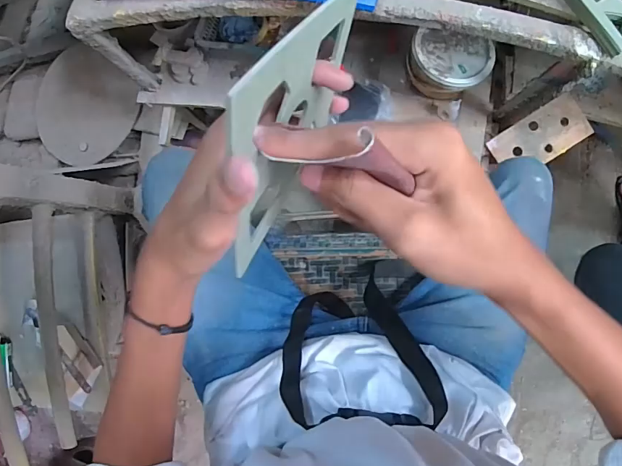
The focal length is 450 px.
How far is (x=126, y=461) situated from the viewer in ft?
0.900

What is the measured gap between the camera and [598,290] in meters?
0.599

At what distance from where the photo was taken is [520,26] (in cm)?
44.0

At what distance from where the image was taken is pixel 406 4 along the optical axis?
45.4 cm

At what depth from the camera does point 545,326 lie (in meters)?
0.205

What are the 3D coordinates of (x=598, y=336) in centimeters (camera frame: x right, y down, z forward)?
(15.8, 5.3, 20.4)

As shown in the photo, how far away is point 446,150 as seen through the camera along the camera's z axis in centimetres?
17.9

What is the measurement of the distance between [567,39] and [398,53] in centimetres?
35.4

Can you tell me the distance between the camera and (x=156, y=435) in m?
0.284

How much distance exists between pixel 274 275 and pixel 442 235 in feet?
1.160

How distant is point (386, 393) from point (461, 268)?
0.226m

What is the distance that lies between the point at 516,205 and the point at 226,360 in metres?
0.387

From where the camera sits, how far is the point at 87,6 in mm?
484

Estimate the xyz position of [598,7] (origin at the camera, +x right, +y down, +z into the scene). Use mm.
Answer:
(310, -282, 390)

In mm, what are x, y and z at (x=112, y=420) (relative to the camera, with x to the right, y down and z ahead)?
(-143, 121, 267)

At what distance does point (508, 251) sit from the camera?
0.189m
